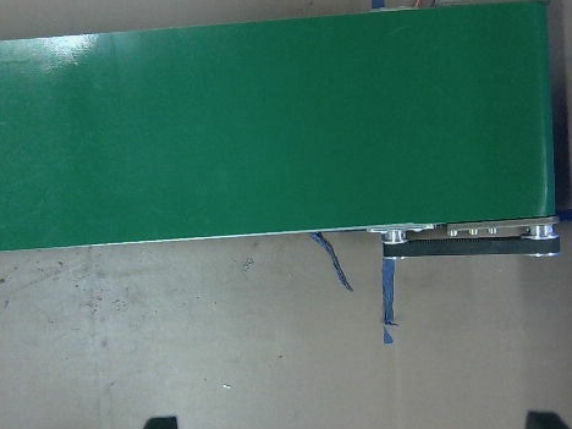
From the camera, how far is the surface at [287, 237] in inches?
18.9 inches.
Is the surface at [570, 356] less than 26 inches from the camera?
Yes.
Distance of the surface at [564, 80] from the lens in inches?
18.0 inches.
in the picture how much farther away the surface at [174, 249] is than the surface at [275, 117]
In inches, please.
3.2 inches.
please estimate depth for the surface at [516, 98]
In inches, please.
15.5 inches.
Give the depth of the surface at [219, 149] relative to the camera. In inches, please.
16.1 inches.
Compute the norm of the vector from the surface at [570, 356] to the surface at [219, 149]. In inches, please.
13.3 inches.
